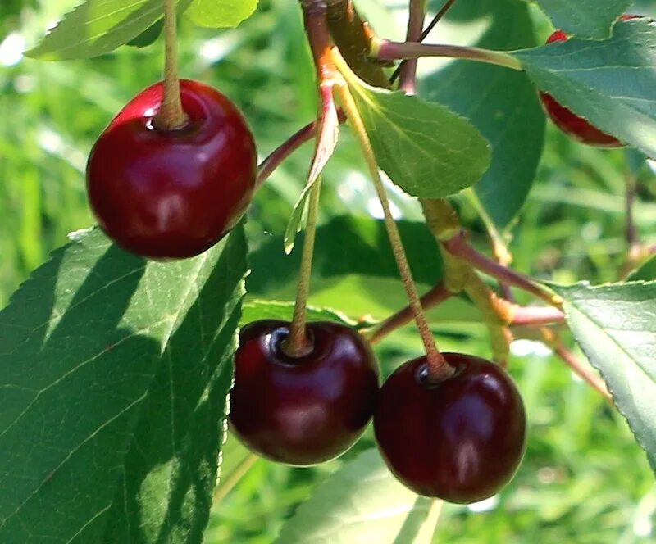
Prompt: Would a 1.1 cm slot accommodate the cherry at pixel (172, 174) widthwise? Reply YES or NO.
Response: NO.

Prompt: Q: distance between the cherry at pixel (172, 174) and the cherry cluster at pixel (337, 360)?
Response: 4.3 cm.

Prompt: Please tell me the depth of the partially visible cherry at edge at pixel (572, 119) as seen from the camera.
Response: 26.3 cm.

